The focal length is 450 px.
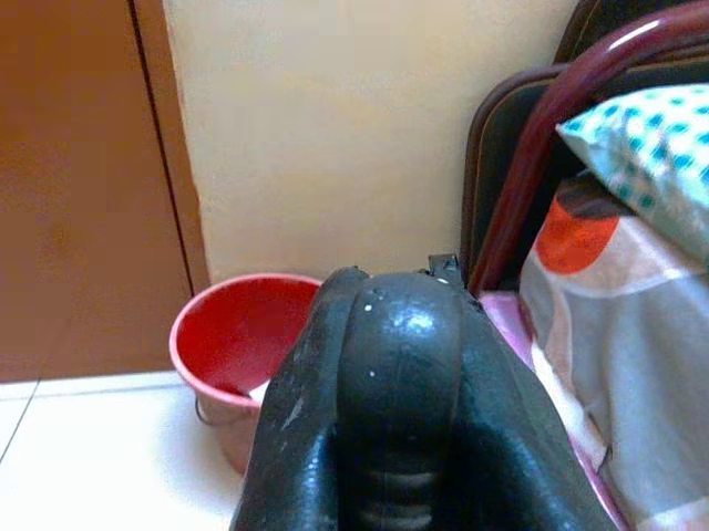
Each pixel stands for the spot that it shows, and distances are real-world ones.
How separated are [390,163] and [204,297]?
1.191 feet

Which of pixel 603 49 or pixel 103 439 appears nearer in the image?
pixel 603 49

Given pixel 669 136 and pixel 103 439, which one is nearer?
pixel 669 136

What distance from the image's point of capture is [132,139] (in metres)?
0.630

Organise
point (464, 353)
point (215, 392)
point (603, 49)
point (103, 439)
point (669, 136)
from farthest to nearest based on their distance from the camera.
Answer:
point (103, 439) → point (215, 392) → point (603, 49) → point (669, 136) → point (464, 353)

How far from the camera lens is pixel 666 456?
41.4 centimetres

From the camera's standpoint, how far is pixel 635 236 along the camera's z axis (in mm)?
461

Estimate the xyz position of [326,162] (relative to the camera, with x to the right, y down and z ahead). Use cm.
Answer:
(-4.3, -14.6, 68.2)

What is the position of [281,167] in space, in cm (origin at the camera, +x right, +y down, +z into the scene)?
(-11.0, -13.7, 68.0)

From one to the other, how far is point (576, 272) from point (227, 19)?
51.9cm

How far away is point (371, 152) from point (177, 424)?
628 mm

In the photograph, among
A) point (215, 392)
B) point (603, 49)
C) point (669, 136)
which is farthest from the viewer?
point (215, 392)

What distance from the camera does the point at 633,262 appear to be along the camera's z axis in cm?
45.6

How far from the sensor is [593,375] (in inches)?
19.41

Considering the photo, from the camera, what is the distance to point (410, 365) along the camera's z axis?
2.24 inches

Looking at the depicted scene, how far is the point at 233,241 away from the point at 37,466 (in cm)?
53.5

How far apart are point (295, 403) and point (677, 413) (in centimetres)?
47.5

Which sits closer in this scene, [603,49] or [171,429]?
[603,49]

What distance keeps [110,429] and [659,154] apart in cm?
96.2

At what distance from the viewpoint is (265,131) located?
0.642m

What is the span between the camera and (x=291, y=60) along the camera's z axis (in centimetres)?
58.7

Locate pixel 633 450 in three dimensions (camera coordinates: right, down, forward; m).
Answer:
(0.274, 0.190, 0.440)

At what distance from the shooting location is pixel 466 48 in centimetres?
60.5
